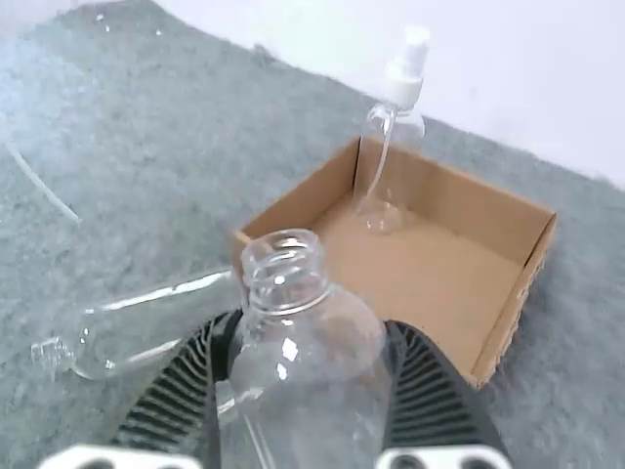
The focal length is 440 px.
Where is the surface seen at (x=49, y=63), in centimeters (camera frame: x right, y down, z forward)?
(-31.5, -19.8, 50.8)

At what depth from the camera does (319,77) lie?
52.7 cm

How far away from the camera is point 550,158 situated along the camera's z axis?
1.436 ft

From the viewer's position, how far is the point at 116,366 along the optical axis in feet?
0.830

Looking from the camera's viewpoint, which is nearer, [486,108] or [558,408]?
[558,408]

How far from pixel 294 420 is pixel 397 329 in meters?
0.036

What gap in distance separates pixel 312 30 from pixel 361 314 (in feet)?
1.512

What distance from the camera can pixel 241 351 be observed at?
117 millimetres

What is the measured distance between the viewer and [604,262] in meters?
0.343

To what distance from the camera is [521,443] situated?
23.9 cm

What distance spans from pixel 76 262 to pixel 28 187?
102 millimetres

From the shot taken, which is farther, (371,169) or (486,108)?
(486,108)

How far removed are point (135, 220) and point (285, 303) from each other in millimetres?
258

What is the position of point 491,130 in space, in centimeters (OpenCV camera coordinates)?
(17.3, -10.7, 45.3)

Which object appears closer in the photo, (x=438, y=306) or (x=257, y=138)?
(x=438, y=306)

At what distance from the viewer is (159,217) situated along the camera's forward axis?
342 millimetres

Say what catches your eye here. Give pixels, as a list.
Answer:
- clear bottle (292, 292)
- cardboard box (507, 314)

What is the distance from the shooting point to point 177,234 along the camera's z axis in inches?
12.99
